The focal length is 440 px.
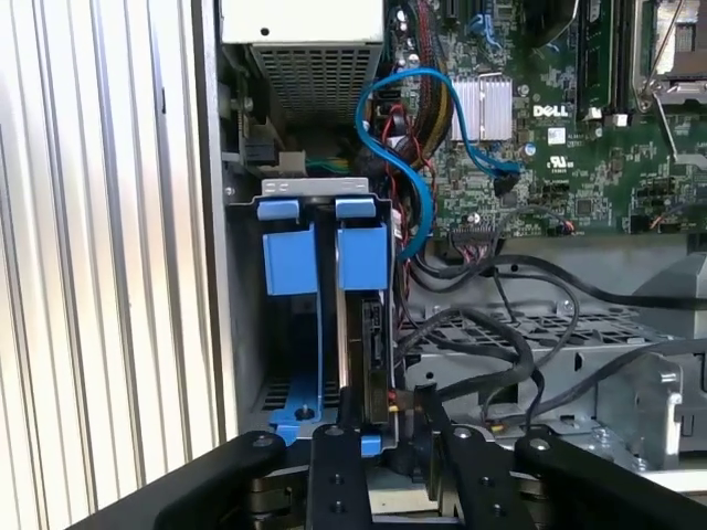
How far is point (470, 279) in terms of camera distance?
0.330 metres

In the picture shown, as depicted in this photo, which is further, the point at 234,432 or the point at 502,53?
the point at 502,53

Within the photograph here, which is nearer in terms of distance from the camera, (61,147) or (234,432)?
(234,432)

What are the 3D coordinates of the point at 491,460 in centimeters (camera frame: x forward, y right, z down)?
(9.8, 3.1, 4.3)

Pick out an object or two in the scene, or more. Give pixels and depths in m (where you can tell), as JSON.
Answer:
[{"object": "disk", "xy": [376, 330], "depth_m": 0.193}, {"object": "black wire connector", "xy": [405, 403]}, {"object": "blue cable", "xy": [361, 117]}]

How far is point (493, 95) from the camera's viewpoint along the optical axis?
30.9 cm

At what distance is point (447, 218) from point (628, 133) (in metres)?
0.152

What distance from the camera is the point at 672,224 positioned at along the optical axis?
33.3 centimetres

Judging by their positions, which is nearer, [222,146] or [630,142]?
[222,146]

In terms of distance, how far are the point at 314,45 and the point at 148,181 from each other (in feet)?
0.673

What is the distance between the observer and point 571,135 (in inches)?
12.69

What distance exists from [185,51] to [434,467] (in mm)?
324

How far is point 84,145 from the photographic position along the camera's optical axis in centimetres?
31.4

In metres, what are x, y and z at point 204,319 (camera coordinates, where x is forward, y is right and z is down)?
(0.333, -0.112, 0.037)

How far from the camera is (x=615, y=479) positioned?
0.090 m

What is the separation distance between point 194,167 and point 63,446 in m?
0.237

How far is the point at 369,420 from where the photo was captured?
0.614 ft

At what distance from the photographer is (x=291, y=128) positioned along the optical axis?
29.7cm
